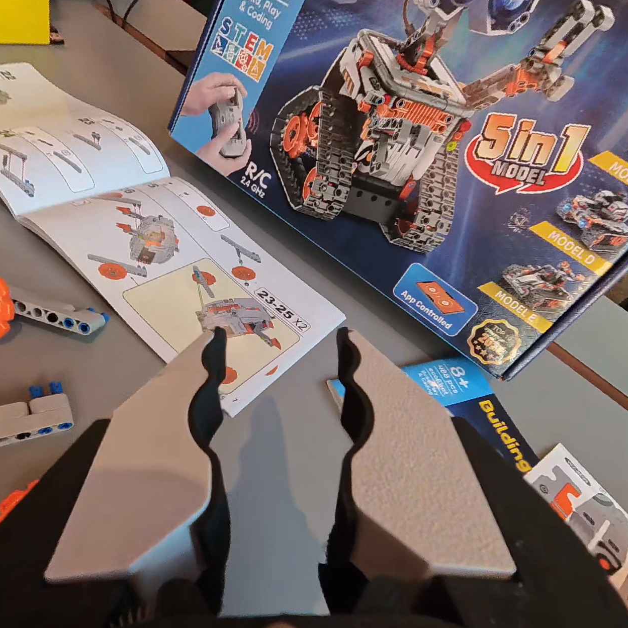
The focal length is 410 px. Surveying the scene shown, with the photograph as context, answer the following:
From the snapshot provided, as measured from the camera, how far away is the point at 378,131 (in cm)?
28.4

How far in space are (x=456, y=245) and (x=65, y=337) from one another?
23.9cm

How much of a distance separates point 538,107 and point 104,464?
28.1cm

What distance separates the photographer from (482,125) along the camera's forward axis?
263 millimetres

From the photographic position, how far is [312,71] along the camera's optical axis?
11.62 inches

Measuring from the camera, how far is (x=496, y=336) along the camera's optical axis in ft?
0.896

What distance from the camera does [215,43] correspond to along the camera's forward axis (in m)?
0.319

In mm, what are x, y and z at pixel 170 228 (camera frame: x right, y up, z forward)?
(-101, 57, 286)

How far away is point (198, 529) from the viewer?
64mm

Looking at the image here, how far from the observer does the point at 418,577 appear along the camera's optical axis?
6.0 cm

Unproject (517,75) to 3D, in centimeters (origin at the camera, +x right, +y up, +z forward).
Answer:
(11.2, 13.0, 25.6)

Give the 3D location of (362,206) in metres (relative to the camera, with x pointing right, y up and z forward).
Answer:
(0.031, 0.070, 0.293)

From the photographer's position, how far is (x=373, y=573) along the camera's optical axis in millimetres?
67

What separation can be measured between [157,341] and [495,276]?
21.0cm

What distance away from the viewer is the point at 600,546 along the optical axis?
0.235 m
